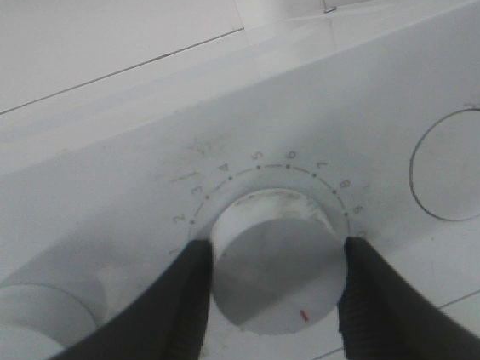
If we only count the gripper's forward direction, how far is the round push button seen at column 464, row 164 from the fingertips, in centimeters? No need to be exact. That'd be 2 cm.
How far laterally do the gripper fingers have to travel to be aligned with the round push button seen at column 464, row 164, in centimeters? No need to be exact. 6 cm to the right, more or less.
